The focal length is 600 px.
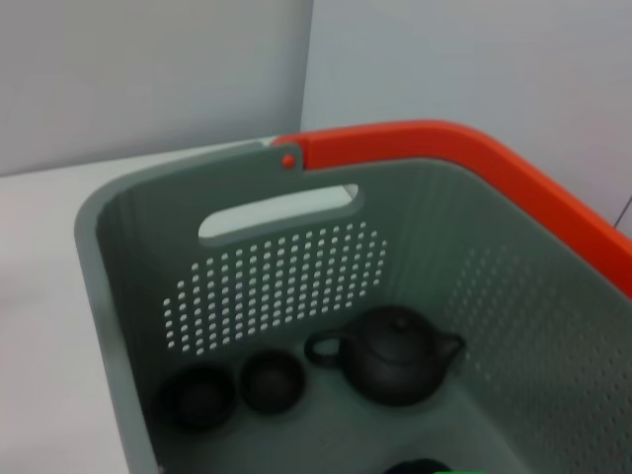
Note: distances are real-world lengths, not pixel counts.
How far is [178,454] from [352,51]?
1.285 feet

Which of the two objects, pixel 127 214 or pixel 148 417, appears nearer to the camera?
pixel 127 214

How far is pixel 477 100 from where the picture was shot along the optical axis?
0.466 meters

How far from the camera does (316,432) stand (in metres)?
0.418

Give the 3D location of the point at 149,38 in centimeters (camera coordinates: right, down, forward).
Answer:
(-15.7, -18.5, 55.0)

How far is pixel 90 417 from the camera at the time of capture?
41.2 centimetres

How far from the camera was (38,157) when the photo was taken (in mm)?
582

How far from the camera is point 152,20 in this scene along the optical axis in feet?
1.769

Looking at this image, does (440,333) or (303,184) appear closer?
(303,184)

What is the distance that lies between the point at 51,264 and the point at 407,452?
1.071 feet

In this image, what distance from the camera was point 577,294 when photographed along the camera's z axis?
34.3 centimetres

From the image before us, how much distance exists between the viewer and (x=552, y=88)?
403 mm

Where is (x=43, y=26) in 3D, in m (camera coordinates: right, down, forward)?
(-0.231, -0.178, 0.501)

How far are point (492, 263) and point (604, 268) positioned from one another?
8.2 cm

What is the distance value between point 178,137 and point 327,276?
0.942 ft

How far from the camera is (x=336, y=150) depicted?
1.202 feet

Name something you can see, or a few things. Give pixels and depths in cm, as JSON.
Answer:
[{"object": "teapot", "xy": [394, 356], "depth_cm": 42.5}]
